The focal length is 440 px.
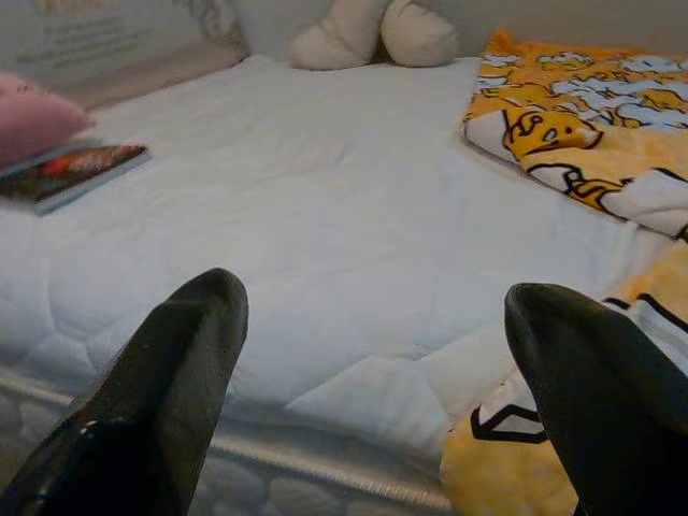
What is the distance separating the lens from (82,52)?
96.6 centimetres

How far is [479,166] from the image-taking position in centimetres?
56.9

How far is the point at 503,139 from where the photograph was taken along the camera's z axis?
0.564m

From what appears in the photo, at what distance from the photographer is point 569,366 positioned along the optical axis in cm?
7.8

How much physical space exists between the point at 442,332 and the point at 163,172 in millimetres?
472

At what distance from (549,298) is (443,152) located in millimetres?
568

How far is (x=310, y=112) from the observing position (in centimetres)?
84.5

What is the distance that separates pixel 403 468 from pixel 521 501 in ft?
0.279

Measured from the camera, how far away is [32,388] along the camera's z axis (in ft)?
1.353

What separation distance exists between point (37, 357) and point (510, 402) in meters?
0.411

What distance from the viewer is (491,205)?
478 millimetres

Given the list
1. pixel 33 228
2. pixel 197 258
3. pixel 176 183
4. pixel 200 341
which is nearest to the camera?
pixel 200 341

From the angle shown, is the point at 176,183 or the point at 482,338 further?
the point at 176,183

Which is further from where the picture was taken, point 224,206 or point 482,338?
point 224,206

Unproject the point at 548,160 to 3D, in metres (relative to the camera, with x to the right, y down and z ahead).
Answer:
(0.244, -0.114, 0.513)

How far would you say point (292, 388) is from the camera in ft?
1.097

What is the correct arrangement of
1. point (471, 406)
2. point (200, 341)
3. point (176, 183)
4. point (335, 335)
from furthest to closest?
1. point (176, 183)
2. point (335, 335)
3. point (471, 406)
4. point (200, 341)

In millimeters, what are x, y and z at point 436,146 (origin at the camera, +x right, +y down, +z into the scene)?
(139, -162, 641)

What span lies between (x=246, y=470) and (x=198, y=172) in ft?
1.343

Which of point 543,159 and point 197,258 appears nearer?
point 197,258

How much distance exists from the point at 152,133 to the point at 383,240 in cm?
55.7

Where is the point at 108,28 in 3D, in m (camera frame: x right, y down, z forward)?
(-0.552, -0.539, 1.019)

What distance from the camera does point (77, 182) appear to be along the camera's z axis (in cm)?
57.6
